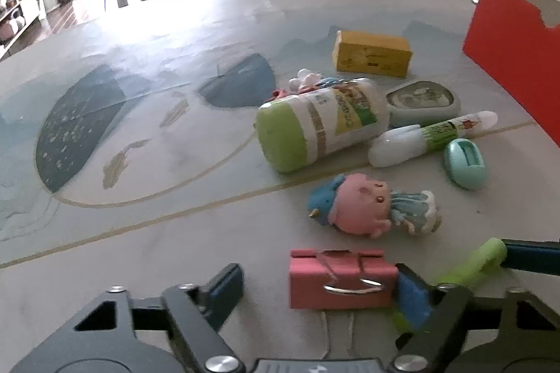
Question: From the camera's spot, on which side of the green-capped bottle at (321, 125) should I tell someone to look for the teal oval sharpener, right or left?
Answer: right

Question: Copying the photo's arrangement of the green-capped bottle at (321, 125) and the teal oval sharpener onto a shelf, which side would the green-capped bottle at (321, 125) occupy, right or left?
Answer: left

Question: Which would a tape measure from the camera show a bigger reading for, the green-capped bottle at (321, 125) or the pink binder clip?
Answer: the green-capped bottle

Question: If the centre marker had to be moved to sit on the pink doll, should the marker go left or right?
Answer: right

Question: Which of the pink binder clip or the green-capped bottle at (321, 125) could the wrist camera touch with a shorter straight move?
Answer: the pink binder clip

